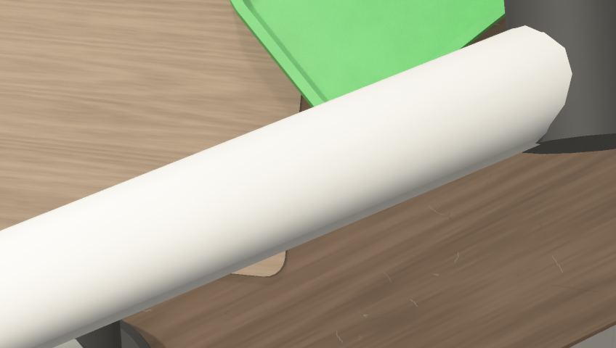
point x=118, y=162 range from camera - 1.40 meters
lens-to-point x=187, y=295 distance - 1.40 meters
depth reading for point x=310, y=1 - 1.41 meters
est. distance point x=297, y=51 to point x=118, y=171 - 0.11 meters
point x=335, y=85 depth value - 1.40 meters
